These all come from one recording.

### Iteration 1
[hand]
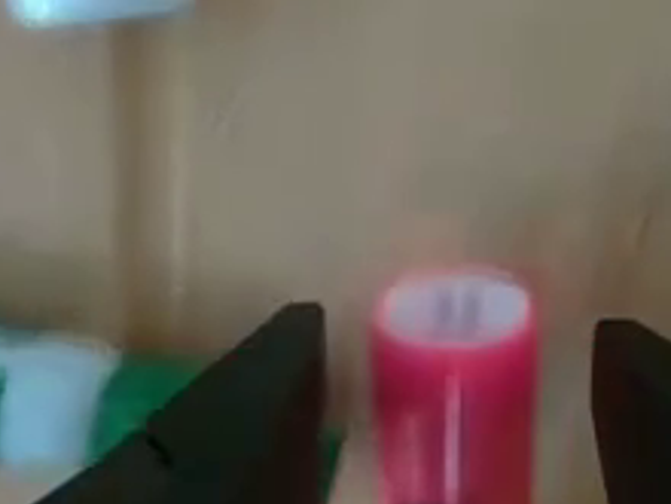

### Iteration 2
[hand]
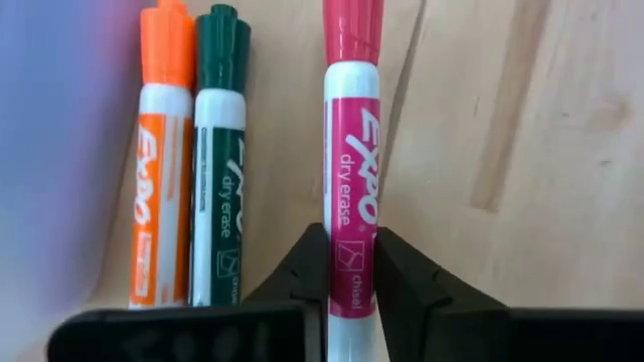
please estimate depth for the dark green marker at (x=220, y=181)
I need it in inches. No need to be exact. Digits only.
4
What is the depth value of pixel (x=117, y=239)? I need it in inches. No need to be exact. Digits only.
5
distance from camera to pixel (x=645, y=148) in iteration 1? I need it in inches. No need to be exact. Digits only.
4
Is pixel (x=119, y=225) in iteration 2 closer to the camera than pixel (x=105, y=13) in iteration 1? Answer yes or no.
no
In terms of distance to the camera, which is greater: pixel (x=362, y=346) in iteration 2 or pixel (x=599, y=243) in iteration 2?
pixel (x=599, y=243) in iteration 2
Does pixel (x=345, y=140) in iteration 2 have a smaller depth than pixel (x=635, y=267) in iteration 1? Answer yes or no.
yes
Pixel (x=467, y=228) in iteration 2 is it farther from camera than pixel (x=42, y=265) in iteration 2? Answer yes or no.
yes
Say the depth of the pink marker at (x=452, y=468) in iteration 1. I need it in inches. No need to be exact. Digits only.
4
